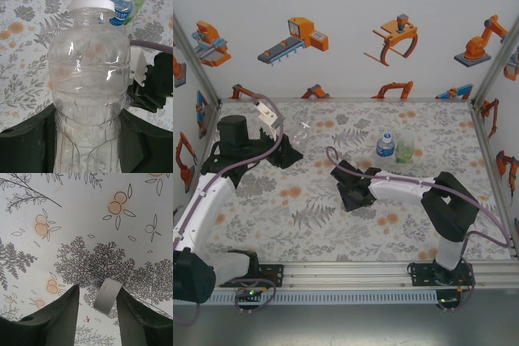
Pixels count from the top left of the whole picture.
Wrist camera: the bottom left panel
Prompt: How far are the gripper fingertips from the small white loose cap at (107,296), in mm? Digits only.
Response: 14

